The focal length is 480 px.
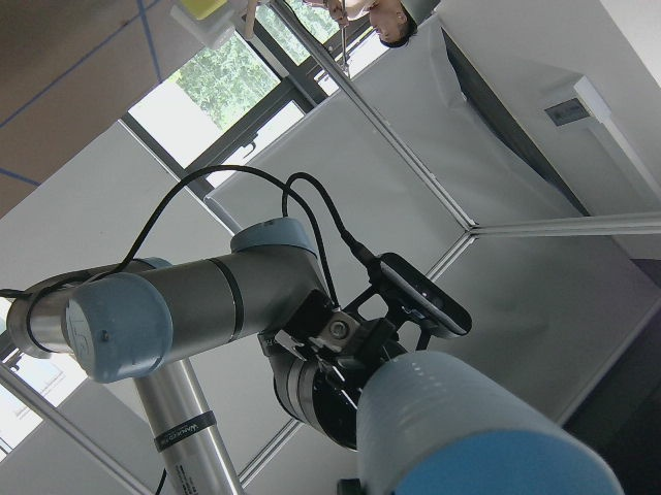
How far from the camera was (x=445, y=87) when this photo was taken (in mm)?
3036

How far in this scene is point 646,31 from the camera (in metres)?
1.978

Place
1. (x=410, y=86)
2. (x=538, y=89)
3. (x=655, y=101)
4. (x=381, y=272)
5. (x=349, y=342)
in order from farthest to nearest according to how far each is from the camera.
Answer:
(x=410, y=86)
(x=538, y=89)
(x=655, y=101)
(x=381, y=272)
(x=349, y=342)

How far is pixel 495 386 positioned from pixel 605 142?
2.773 metres

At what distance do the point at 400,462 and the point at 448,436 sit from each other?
15mm

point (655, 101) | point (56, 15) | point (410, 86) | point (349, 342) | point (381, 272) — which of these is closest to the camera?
point (349, 342)

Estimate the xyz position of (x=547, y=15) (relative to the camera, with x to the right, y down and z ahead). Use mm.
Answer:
(1003, -1086, 2215)

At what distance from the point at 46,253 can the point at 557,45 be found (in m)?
2.573

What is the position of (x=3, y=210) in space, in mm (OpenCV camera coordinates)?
(-774, -93, 1130)

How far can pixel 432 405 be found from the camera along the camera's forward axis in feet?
0.497

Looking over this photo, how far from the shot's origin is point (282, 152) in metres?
2.637

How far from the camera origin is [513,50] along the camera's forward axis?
101.22 inches

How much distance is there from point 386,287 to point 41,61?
699 millimetres

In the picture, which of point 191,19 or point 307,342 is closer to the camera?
point 307,342

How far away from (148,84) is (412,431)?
4.083ft

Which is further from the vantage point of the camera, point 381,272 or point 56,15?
point 56,15

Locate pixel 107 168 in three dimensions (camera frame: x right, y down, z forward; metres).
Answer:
(-1.046, -0.384, 2.251)

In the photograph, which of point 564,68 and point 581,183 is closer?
point 564,68

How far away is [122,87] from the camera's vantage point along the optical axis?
42.45 inches

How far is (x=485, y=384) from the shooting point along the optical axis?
0.162m

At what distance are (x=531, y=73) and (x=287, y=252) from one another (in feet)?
8.610

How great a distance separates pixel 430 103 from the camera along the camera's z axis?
301.0 cm

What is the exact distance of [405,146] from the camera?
141.3 centimetres
